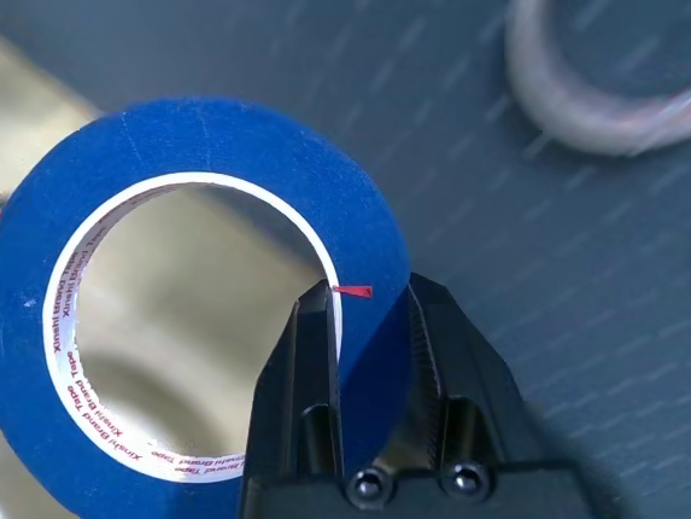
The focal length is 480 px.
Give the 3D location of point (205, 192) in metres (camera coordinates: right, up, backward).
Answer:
(-0.101, 0.048, -0.342)

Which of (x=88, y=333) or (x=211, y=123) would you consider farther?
(x=88, y=333)

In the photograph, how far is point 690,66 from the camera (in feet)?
0.727

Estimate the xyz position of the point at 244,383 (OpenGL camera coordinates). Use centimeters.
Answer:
(-6.2, -7.6, -28.9)

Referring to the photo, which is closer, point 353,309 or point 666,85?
point 353,309

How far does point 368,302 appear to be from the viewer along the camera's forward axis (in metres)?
0.121

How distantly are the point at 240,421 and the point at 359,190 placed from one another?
0.670 ft

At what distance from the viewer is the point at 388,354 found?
121mm

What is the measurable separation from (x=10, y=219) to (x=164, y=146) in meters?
0.042

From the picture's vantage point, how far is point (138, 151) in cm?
11.7

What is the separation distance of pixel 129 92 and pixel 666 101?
33.9 cm

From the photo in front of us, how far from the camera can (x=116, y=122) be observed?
0.383 feet

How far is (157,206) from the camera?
31.3cm

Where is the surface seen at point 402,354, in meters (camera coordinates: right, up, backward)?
(0.015, -0.024, -0.122)

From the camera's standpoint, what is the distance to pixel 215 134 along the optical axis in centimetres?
11.7

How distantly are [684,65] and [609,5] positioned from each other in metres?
0.046

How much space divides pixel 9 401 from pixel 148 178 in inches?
2.63

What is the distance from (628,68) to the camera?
23.0 centimetres

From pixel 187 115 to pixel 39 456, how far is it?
94 millimetres

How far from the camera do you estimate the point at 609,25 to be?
220 millimetres

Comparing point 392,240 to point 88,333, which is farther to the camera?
point 88,333
